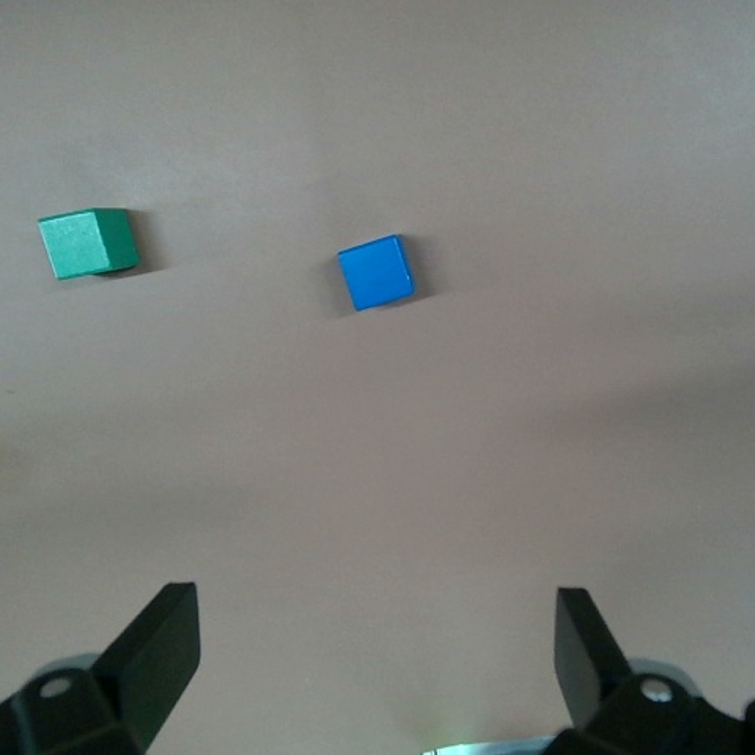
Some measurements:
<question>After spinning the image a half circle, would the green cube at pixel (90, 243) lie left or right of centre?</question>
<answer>right</answer>
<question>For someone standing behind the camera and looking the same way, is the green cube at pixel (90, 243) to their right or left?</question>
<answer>left</answer>
